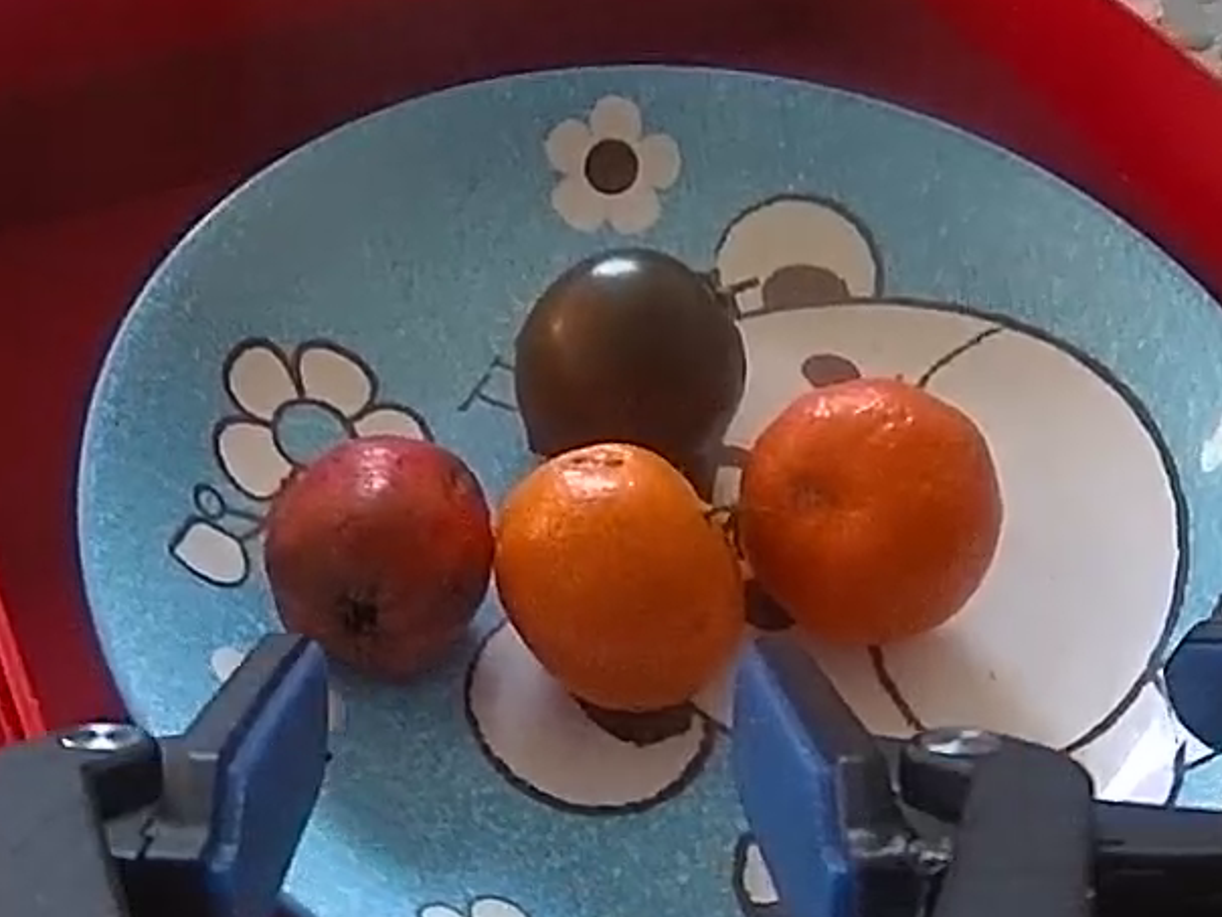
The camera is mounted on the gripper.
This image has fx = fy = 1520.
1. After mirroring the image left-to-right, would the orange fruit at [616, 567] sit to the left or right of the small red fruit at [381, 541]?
left
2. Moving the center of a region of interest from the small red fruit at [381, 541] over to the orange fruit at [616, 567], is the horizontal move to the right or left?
right
